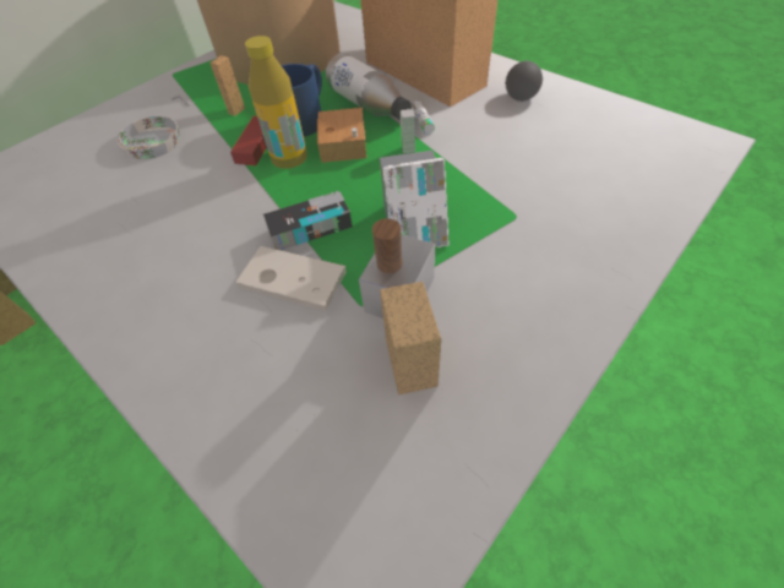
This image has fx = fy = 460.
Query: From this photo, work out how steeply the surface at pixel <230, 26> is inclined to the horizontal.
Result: 90°
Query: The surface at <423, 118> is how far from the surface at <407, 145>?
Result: 6.6 centimetres
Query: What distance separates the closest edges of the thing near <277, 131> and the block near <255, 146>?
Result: 1.5 centimetres
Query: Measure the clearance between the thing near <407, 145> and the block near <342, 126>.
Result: 5.2 centimetres
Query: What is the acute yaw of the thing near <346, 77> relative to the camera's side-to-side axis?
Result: 49°
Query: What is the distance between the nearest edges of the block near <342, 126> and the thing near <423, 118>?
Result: 7.9 centimetres
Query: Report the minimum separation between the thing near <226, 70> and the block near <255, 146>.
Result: 5.5 centimetres
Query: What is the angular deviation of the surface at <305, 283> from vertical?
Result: 86°
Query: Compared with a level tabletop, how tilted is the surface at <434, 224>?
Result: 67°
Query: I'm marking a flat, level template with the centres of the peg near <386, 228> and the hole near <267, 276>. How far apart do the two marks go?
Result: 14.3 centimetres
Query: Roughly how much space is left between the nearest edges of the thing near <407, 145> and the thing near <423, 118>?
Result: 2.9 centimetres
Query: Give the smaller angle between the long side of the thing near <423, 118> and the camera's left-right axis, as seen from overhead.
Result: 74°
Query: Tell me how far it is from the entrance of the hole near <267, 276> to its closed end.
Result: 0.9 centimetres
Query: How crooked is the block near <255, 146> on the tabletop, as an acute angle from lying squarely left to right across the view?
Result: 79°
